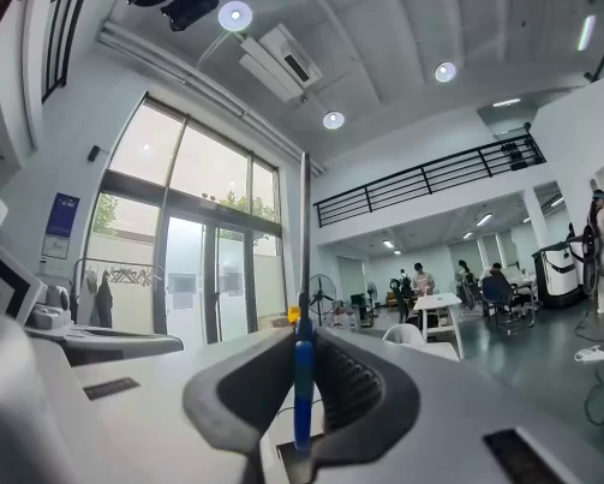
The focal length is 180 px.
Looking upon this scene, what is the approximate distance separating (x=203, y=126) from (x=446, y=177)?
5.30m

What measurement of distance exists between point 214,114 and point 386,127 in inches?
168.36

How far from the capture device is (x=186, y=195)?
2592mm

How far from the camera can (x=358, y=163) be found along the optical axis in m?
4.66

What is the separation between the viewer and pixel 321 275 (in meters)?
3.44

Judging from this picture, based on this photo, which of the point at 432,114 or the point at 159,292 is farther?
the point at 432,114

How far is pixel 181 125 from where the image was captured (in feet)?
9.02

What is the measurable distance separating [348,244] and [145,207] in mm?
5353

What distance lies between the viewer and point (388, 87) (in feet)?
12.02

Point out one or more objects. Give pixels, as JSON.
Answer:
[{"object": "scissors", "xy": [303, 384]}]

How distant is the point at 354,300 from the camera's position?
5.65 m

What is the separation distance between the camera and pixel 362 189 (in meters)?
4.47

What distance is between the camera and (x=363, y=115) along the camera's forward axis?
457.7 centimetres

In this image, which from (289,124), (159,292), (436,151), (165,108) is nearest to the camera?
(159,292)

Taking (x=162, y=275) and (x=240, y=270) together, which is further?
(x=240, y=270)

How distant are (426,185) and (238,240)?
4171mm

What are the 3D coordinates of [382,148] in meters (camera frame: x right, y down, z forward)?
(2.131, -2.507, 4.262)

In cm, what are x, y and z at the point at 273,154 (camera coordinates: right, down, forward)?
(-73.6, -220.9, 428.4)
